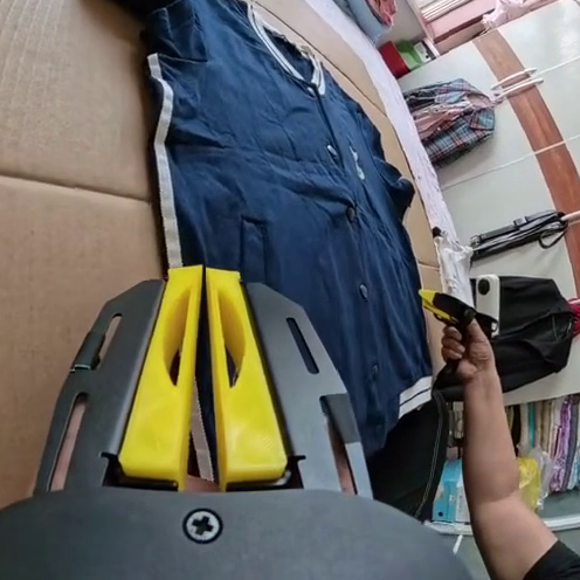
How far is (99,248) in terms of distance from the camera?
0.194m

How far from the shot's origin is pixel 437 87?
242.7 centimetres

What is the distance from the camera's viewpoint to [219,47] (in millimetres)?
376

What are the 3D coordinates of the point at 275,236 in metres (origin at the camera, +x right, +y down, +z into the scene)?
(-0.014, -0.055, 0.341)

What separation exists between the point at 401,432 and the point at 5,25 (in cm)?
104.3

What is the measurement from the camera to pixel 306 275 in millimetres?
381

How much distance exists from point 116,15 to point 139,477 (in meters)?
0.407

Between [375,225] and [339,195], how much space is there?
176 mm

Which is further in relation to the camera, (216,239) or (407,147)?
(407,147)

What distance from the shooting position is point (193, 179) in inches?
10.38

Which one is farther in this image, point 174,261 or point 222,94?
point 222,94

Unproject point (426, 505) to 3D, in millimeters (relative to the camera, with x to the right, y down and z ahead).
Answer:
(385, 541, 735)

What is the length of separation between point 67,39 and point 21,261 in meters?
0.216

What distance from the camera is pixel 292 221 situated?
0.380 m

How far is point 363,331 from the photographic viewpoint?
1.580ft

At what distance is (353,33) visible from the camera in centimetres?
150.6

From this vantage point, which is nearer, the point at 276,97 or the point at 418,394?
the point at 276,97

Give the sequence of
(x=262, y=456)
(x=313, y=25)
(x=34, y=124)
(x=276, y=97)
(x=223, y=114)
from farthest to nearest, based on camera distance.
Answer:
(x=313, y=25) → (x=276, y=97) → (x=223, y=114) → (x=34, y=124) → (x=262, y=456)

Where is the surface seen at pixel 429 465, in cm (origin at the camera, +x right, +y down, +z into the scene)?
(39.1, 45.0, 78.4)

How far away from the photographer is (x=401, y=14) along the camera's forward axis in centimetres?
236.6

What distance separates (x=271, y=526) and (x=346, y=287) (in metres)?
0.426

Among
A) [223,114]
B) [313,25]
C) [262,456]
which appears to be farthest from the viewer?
[313,25]

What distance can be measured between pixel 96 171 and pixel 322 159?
1.249ft
